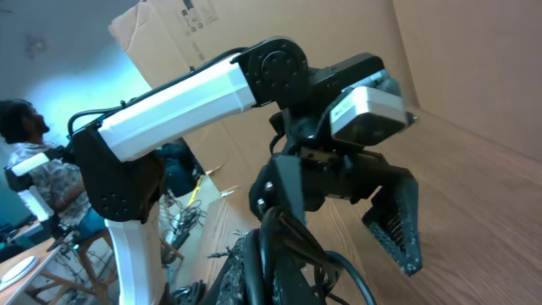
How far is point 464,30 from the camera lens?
0.558 m

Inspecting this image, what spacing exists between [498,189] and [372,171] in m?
0.426

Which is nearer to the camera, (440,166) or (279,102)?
(279,102)

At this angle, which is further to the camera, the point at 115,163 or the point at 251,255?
the point at 115,163

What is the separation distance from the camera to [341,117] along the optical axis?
210 mm

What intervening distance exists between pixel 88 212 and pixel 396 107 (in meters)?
2.027

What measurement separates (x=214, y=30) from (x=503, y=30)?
26.90 inches

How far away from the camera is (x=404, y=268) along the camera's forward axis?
217mm

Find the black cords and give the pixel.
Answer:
(268, 244)

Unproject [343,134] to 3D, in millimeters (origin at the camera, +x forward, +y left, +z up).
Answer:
(214, -58, 13)

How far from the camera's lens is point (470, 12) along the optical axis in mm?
522

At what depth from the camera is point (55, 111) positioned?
3473mm

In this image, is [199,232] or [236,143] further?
[199,232]

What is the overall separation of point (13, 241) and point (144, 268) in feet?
9.835

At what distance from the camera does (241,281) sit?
0.065 metres

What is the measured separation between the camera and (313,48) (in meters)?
0.863

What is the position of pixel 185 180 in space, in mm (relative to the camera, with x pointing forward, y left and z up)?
(3572, 1077, -384)

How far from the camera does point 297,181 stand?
20.7cm
